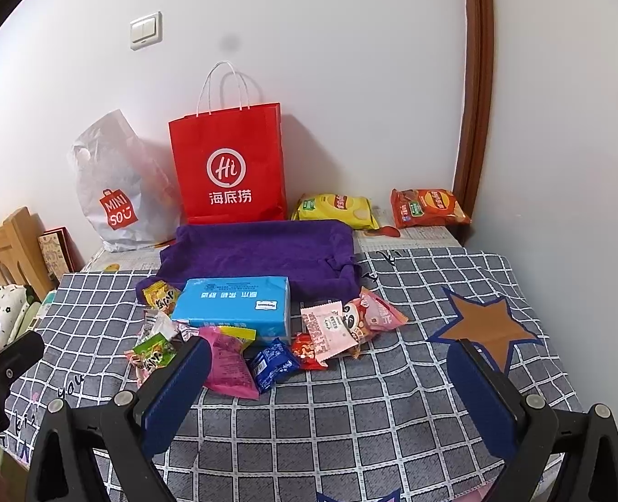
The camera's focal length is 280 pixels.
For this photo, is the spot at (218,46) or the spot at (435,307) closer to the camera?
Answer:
The spot at (218,46) and the spot at (435,307) differ in depth, and the closer of them is the spot at (435,307).
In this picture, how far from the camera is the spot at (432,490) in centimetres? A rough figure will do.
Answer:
The spot at (432,490) is at a depth of 18 cm.
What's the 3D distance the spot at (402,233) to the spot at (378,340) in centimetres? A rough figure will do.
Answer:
Taking depth into account, the spot at (402,233) and the spot at (378,340) are 32 cm apart.
